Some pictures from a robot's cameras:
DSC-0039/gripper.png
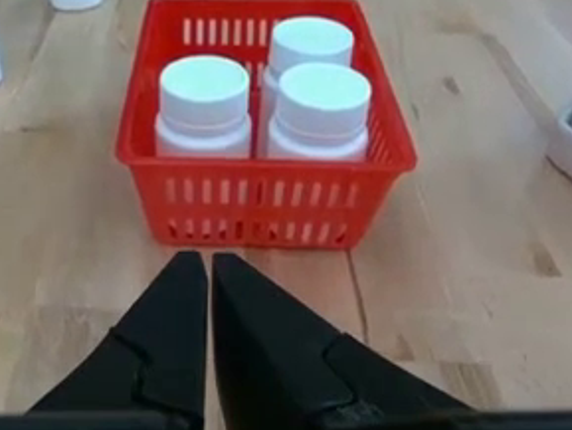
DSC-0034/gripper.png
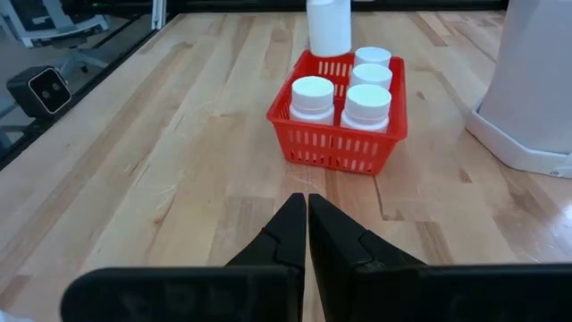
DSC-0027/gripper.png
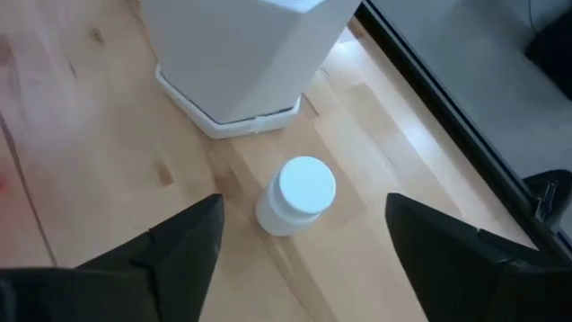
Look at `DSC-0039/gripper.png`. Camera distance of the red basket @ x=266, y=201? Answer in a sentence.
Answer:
The distance from the camera to the red basket @ x=266, y=201 comes out to 257 millimeters.
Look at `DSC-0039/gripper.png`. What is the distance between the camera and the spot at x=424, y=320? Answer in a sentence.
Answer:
The spot at x=424, y=320 has a depth from the camera of 269 millimeters.
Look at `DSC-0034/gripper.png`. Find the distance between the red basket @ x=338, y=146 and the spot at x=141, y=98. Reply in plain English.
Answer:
Straight-line distance, the red basket @ x=338, y=146 to the spot at x=141, y=98: 283 millimeters.
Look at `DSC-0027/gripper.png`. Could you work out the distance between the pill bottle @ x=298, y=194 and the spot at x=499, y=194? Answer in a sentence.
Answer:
The Euclidean distance from the pill bottle @ x=298, y=194 to the spot at x=499, y=194 measures 253 millimeters.
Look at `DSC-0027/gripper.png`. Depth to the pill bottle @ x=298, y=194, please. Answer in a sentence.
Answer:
As far as I can tell, the pill bottle @ x=298, y=194 is 170 millimeters from the camera.
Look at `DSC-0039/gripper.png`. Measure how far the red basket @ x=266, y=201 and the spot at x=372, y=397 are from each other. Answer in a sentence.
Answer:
The red basket @ x=266, y=201 and the spot at x=372, y=397 sit about 194 millimeters from each other.
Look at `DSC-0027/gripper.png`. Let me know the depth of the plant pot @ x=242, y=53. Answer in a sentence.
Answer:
The distance from the camera to the plant pot @ x=242, y=53 comes out to 158 millimeters.
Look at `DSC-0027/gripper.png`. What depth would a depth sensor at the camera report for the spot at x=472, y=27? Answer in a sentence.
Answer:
The depth at the spot at x=472, y=27 is 1757 millimeters.
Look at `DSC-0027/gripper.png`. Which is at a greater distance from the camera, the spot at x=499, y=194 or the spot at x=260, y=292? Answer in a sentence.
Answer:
Of the pair the spot at x=499, y=194 and the spot at x=260, y=292, the one farther out is the spot at x=499, y=194.
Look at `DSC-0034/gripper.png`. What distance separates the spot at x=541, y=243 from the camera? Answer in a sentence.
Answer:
The spot at x=541, y=243 is at a depth of 211 millimeters.
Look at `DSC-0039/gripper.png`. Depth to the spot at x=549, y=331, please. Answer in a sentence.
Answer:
The spot at x=549, y=331 sits 272 millimeters from the camera.
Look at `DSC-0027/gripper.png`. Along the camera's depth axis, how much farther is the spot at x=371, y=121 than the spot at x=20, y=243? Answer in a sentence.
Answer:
The spot at x=371, y=121 is farther from the camera than the spot at x=20, y=243 by 116 millimeters.
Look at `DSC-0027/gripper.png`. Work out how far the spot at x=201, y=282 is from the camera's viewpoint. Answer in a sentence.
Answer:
Looking through the camera, the spot at x=201, y=282 is about 83 millimeters away.
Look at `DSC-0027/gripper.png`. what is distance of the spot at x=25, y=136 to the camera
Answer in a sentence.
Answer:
As far as I can tell, the spot at x=25, y=136 is 208 millimeters from the camera.
